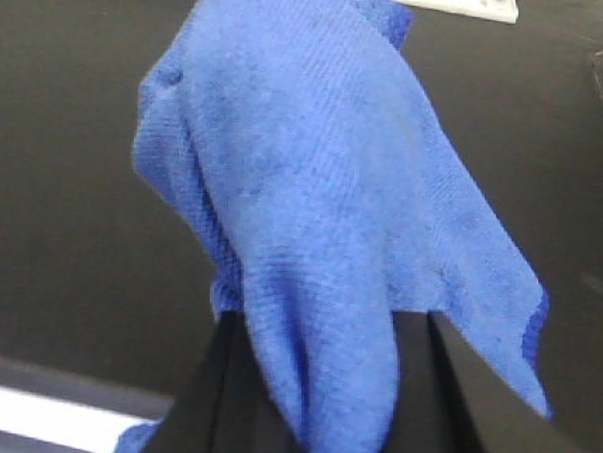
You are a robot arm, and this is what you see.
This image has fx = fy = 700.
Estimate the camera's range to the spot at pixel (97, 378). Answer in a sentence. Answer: The spot at pixel (97, 378) appears at a camera distance of 36.6 cm.
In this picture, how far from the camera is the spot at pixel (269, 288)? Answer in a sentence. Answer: The range from the camera to the spot at pixel (269, 288) is 10.0 cm.
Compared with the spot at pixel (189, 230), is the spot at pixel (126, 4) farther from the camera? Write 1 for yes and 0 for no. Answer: 1
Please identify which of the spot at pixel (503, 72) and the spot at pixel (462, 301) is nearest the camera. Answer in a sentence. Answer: In this photo, of the spot at pixel (503, 72) and the spot at pixel (462, 301), the one closer to the camera is the spot at pixel (462, 301).
